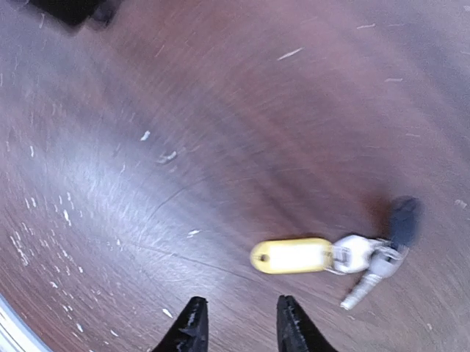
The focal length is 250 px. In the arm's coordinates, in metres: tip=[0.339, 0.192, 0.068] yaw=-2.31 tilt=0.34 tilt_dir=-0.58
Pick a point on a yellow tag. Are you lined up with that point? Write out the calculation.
Yellow tag: pixel (304, 254)
Spot straight below the gripper: (246, 256)
Offset right in the image: about 0.035 m
Offset up in the image: about 0.001 m
Image right, in the arm's axes = (cos(yaw), sin(yaw)) = (cos(-2.31), sin(-2.31)) = (-0.674, -0.739)
Image up, in the arm's axes = (-sin(yaw), cos(yaw)) = (0.739, -0.674)
Move = offset right * image right + offset up * image up = 0.035 * (-0.674, -0.739) + 0.001 * (0.739, -0.674) = (-0.023, -0.027) m
Target = tip + move = (0.339, 0.192) + (-0.023, -0.027) = (0.316, 0.165) m
Distance to move = sqrt((-0.023)^2 + (-0.027)^2) = 0.035 m
Lined up (within 0.02 m)? 0.035 >= 0.02, so no
